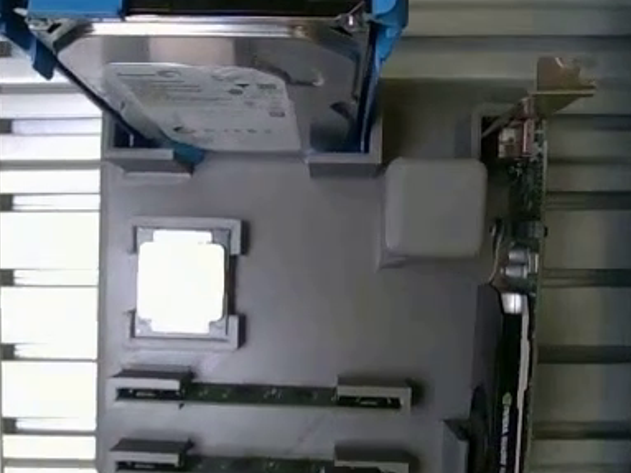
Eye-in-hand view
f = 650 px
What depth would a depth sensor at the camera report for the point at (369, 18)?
18.6 centimetres

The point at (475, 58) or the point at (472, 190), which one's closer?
The point at (472, 190)

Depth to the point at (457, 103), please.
33.7 centimetres

